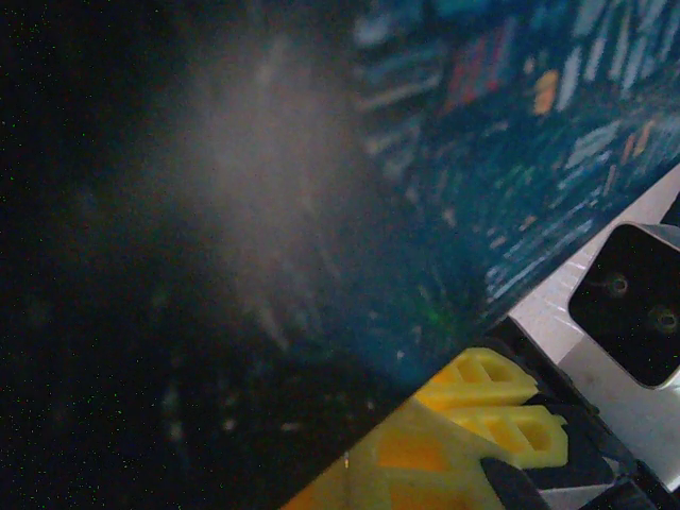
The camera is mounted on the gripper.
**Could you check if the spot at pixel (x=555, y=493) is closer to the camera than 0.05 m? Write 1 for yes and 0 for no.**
0

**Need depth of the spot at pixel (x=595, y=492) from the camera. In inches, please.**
about 4.2 in

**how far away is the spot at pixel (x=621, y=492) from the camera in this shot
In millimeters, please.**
about 120 mm

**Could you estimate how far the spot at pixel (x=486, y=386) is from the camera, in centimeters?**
about 12.4 cm

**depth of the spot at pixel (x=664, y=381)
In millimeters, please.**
about 124 mm

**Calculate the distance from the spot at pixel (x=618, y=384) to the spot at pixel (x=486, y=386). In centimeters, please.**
about 7.0 cm

